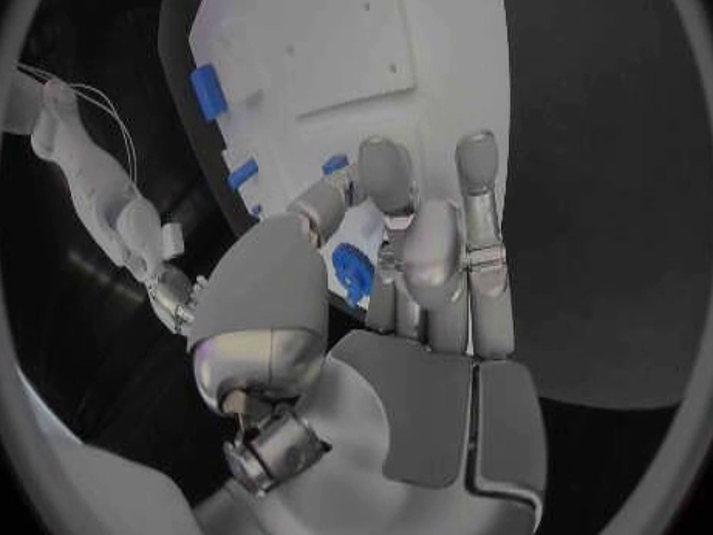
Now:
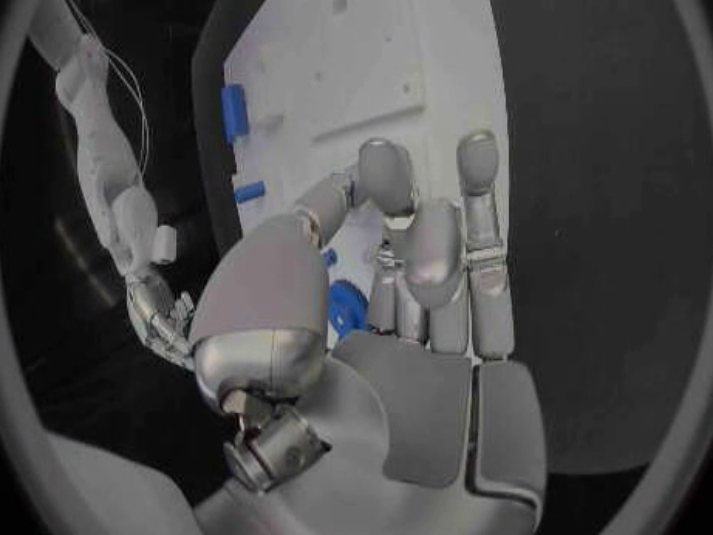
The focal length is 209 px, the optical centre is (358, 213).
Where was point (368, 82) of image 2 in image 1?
[348, 59]
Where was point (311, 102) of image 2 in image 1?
[288, 80]
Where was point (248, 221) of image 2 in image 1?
[247, 196]
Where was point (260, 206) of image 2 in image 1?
[256, 182]
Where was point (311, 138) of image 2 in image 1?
[295, 117]
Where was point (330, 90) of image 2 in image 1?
[306, 67]
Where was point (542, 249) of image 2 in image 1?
[538, 233]
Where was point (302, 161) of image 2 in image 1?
[290, 139]
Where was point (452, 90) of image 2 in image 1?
[448, 69]
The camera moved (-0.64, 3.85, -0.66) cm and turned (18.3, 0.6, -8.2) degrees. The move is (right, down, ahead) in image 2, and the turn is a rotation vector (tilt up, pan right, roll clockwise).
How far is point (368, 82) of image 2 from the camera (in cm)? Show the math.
Match in image 1: (348, 59)
Lens distortion: too large to triangulate
Estimated depth ≈ 13.6 cm
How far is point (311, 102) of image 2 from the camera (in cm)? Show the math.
Match in image 1: (288, 80)
Lens distortion: too large to triangulate
Estimated depth ≈ 17.5 cm
